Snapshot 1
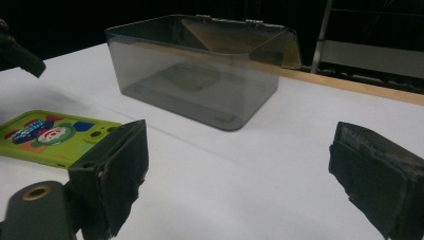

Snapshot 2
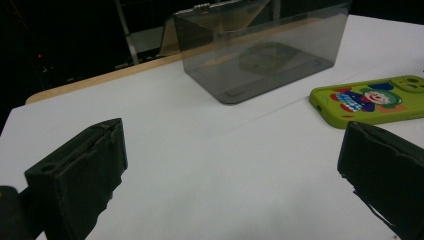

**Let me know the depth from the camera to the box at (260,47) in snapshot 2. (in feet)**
0.9 feet

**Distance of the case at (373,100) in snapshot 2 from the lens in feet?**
0.9 feet

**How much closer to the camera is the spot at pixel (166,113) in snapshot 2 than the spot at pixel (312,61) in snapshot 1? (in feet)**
4.3 feet

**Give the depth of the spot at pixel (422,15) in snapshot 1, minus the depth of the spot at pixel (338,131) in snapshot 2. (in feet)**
3.6 feet

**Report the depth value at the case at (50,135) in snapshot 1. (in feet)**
0.9 feet

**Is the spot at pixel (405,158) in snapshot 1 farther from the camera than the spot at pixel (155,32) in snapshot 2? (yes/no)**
No

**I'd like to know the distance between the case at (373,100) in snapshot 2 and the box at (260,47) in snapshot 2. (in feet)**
0.5 feet

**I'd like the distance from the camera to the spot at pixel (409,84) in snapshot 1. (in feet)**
5.5 feet

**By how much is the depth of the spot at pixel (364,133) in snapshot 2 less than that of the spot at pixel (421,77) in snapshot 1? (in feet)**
4.3 feet

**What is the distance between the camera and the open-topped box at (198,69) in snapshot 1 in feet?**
0.9 feet

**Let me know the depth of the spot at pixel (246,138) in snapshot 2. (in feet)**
0.8 feet

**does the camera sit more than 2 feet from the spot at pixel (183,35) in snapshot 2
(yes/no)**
No

